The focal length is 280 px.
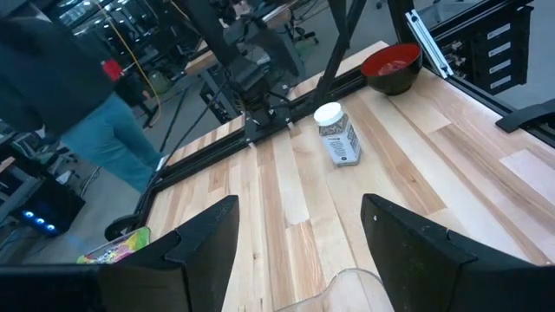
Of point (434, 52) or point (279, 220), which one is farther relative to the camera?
point (434, 52)

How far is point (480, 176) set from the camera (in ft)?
1.191

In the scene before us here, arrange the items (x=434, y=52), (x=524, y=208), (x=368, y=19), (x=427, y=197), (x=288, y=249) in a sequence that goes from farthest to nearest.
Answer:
(x=368, y=19) > (x=434, y=52) > (x=288, y=249) > (x=427, y=197) > (x=524, y=208)

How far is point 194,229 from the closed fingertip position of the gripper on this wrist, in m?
0.048

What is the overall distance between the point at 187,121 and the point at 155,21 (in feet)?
5.976

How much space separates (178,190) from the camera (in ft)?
2.414

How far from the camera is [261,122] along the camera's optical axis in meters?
0.691

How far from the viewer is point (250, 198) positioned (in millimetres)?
566

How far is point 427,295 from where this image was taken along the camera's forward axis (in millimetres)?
68

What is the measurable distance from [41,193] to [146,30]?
8.784 feet

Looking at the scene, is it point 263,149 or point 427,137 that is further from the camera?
point 263,149

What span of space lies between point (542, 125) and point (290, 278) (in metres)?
0.398

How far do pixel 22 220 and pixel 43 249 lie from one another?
0.395m

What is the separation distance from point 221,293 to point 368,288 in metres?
0.299

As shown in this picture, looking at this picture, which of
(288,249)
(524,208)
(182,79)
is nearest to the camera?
(524,208)

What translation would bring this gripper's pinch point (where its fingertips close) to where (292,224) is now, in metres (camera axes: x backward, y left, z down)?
(-0.352, -0.012, 0.089)

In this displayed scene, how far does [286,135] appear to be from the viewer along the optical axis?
2.198 feet

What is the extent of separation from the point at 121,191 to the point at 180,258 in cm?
368.4

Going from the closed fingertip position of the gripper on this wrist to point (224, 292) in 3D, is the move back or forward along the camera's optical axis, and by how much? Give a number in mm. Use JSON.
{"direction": "back", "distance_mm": 23}

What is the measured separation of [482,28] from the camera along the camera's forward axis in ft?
1.959

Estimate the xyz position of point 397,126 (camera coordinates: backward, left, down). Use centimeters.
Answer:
(-50.8, -21.4, -5.9)

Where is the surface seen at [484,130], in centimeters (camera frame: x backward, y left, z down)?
(-41.1, -30.3, -4.2)

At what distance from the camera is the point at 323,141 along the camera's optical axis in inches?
18.32

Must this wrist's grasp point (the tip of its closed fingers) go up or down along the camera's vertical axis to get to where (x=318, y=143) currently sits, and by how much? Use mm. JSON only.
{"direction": "up", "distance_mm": 51}

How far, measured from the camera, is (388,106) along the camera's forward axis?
56.2 centimetres

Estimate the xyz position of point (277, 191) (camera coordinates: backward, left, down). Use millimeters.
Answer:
(-541, 4, 63)

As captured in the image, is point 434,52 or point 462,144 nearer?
point 462,144
